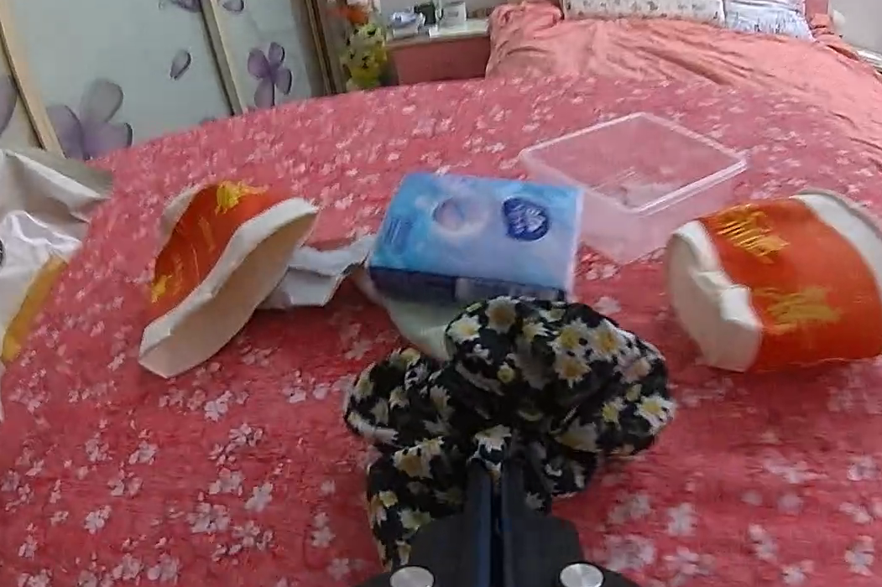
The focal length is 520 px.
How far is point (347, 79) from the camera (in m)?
2.074
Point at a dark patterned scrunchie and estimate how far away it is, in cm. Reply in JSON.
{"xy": [551, 384], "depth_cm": 13.0}
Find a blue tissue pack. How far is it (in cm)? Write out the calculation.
Pixel: (454, 240)
Edges: (378, 233), (575, 249)
Apparent span = √((575 - 378)² + (249 - 233)²) = 198 px
Physical span ≈ 7.4 cm
Distance from the camera = focal length × physical span / apparent span = 520 × 7.4 / 198 = 19.4 cm
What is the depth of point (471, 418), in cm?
13.3
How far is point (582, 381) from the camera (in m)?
0.129
